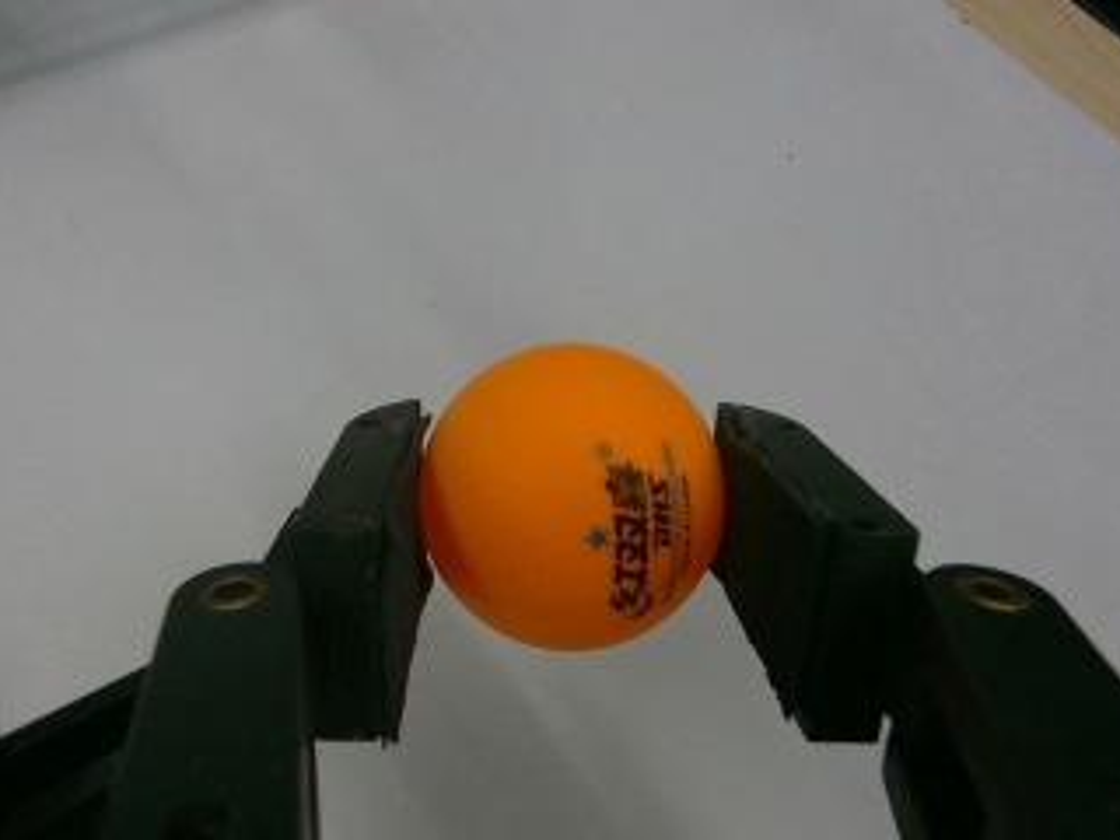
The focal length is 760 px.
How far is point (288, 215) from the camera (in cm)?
19.7
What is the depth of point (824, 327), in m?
0.21
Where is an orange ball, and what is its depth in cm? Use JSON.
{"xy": [572, 477], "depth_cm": 7.7}
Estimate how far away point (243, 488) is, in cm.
16.5
